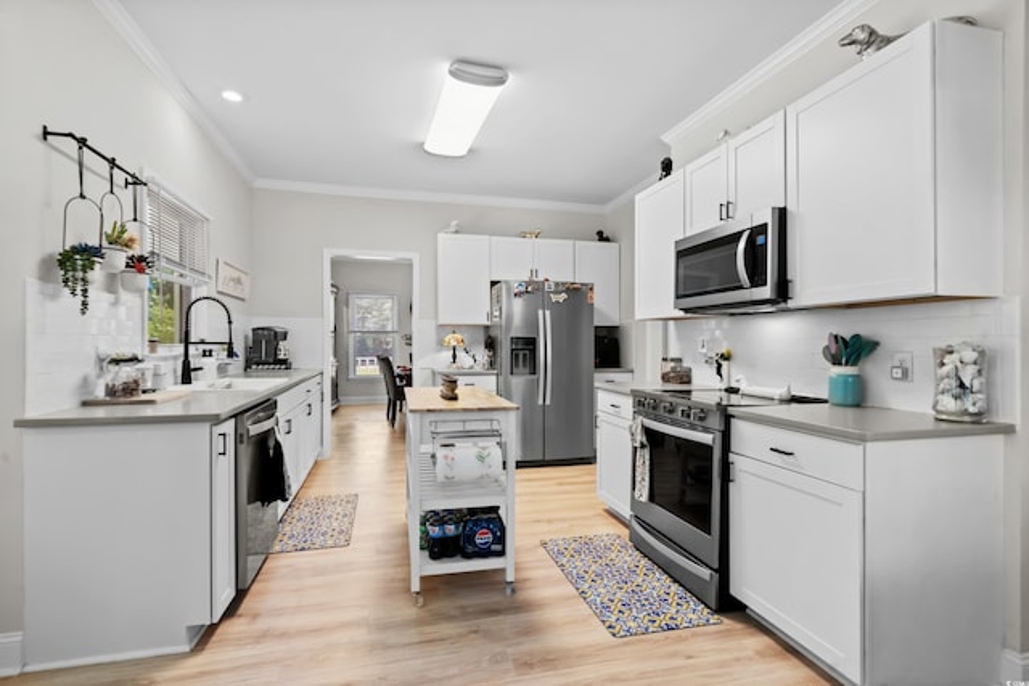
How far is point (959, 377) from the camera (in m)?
1.771
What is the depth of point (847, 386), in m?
2.205
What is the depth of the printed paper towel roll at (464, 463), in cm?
228.1
